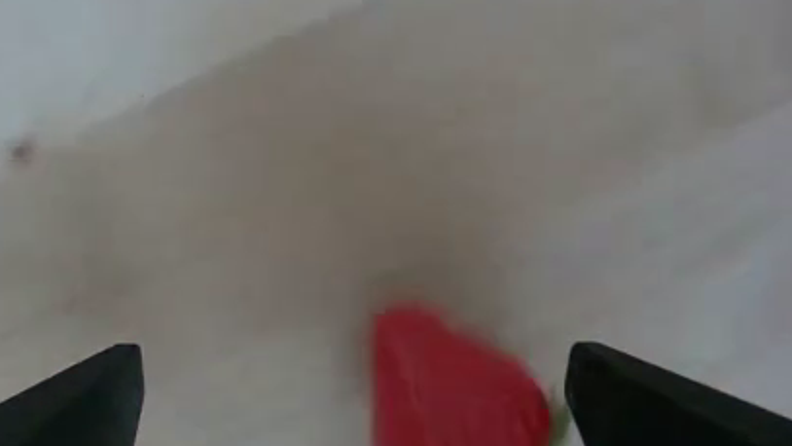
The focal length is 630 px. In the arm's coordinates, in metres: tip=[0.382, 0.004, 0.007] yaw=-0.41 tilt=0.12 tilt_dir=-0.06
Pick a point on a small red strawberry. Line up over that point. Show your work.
Small red strawberry: pixel (458, 425)
Spot straight below the gripper: (347, 340)
Offset right in the image ≈ 0.014 m
Offset up in the image ≈ -0.006 m
Image right, in the arm's axes = (cos(yaw), sin(yaw)) = (cos(-0.41), sin(-0.41)) = (0.917, -0.399)
Image up, in the arm's axes = (-sin(yaw), cos(yaw)) = (0.399, 0.917)
Move = offset right · image right + offset up · image up = 0.014 · (0.917, -0.399) + (-0.006) · (0.399, 0.917) = (0.010, -0.011) m
New position = tip + move = (0.382, 0.004) + (0.010, -0.011) = (0.392, -0.007) m
Length of the move = √(0.010² + (-0.011)²) = 0.015 m
Lined up before the move (within 0.02 m)? 0.015 < 0.02, so yes
